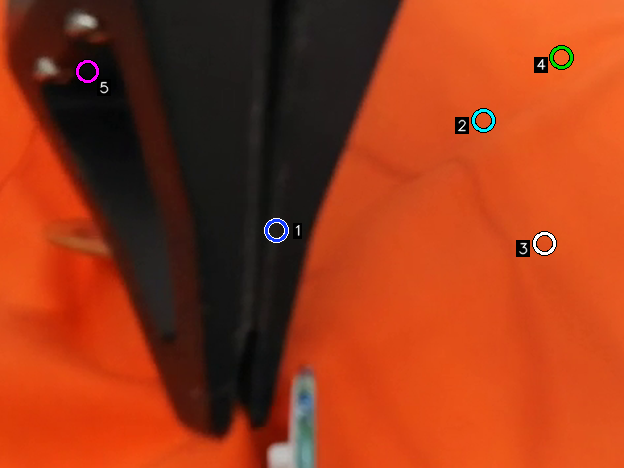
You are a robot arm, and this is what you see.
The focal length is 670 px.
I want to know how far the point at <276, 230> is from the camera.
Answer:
3.6 inches.
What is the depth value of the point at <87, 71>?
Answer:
4.2 inches.
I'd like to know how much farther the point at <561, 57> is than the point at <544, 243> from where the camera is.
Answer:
3.9 inches.
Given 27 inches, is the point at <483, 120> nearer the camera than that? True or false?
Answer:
True.
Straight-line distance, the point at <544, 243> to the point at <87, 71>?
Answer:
6.8 inches.
